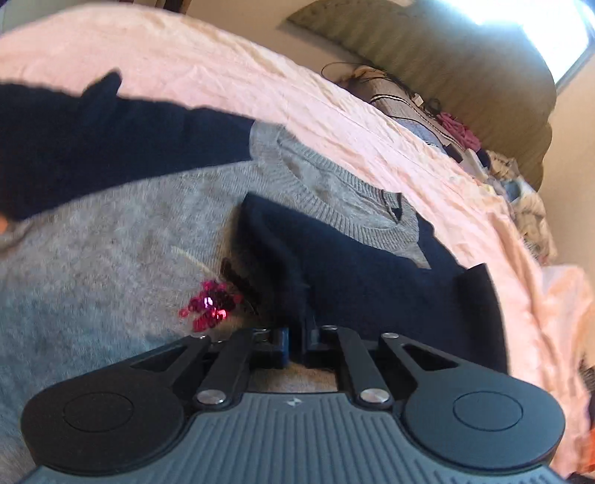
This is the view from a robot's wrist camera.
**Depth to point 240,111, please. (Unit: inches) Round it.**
Point 240,111 sits about 9 inches away.

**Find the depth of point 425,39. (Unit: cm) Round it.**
Around 85 centimeters.

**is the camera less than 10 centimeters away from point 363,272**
no

